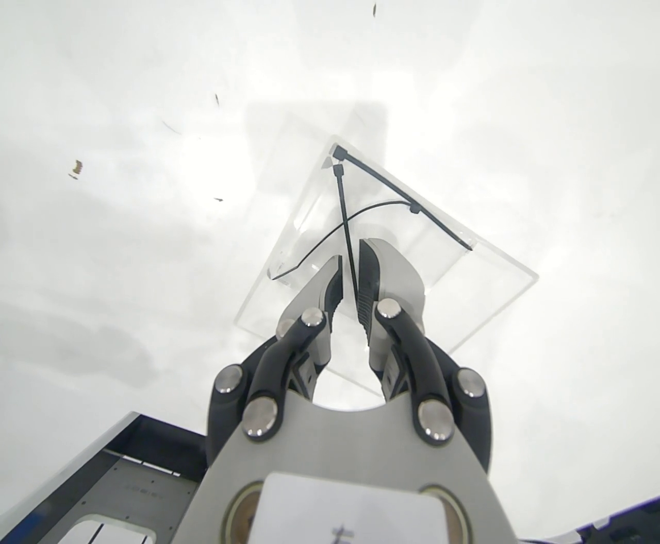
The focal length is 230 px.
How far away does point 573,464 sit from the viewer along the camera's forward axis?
204 millimetres

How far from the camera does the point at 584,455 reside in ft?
0.649

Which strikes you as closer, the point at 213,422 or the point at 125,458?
the point at 213,422

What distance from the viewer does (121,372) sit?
0.627ft

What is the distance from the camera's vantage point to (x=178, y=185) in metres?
0.125

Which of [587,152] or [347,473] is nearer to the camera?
[347,473]

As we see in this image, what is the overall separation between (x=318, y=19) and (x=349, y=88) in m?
0.026

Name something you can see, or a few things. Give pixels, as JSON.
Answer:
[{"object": "clear square tray", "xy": [464, 289]}, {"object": "black zip tie", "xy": [344, 217]}]

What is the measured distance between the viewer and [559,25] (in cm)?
8.9

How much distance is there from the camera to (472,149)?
10.9 cm

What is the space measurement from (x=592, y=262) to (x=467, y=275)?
0.066 metres

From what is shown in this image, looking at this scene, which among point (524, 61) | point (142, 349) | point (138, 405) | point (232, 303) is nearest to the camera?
point (524, 61)

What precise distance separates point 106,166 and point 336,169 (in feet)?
0.405

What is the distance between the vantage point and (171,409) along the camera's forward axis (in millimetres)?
207

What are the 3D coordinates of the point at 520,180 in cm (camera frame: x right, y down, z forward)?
(8.4, -3.6, 11.3)

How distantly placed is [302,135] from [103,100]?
0.317ft

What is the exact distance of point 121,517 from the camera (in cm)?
43.3

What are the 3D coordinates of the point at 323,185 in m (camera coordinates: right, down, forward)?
(-0.014, -0.036, 0.120)
